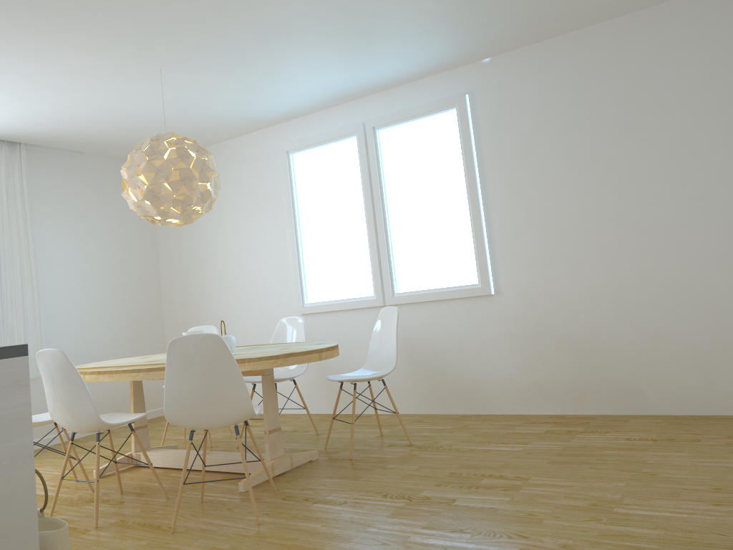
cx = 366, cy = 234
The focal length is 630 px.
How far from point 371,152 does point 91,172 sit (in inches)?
117

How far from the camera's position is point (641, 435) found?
3.73 meters

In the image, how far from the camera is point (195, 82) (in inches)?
186

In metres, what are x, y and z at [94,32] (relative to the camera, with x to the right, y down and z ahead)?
(-1.60, -1.19, 3.74)

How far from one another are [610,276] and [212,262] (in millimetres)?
3858

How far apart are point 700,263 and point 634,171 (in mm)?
734

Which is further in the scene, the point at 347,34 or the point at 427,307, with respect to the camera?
the point at 427,307

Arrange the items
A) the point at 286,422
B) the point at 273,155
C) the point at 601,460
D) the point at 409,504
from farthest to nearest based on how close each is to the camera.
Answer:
1. the point at 273,155
2. the point at 286,422
3. the point at 601,460
4. the point at 409,504

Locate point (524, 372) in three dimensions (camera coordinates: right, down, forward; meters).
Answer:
(1.17, 1.02, 4.68)

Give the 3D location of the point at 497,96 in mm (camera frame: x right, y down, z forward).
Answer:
(1003, -1059, 4840)

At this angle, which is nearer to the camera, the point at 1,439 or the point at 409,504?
the point at 1,439

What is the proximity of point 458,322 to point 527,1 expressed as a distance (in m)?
2.39

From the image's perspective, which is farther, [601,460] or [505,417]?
[505,417]

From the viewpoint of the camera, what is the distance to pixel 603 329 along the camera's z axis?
439cm

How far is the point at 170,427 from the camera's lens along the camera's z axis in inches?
231

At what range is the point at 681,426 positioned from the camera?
12.6ft

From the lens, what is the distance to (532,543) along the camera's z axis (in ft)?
7.76

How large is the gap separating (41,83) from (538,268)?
3755mm

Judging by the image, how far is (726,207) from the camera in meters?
4.00

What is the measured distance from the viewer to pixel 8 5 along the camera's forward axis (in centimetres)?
332

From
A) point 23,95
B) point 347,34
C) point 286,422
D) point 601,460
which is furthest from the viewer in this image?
point 286,422

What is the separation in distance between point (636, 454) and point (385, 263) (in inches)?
98.1

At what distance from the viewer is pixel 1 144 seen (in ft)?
18.3
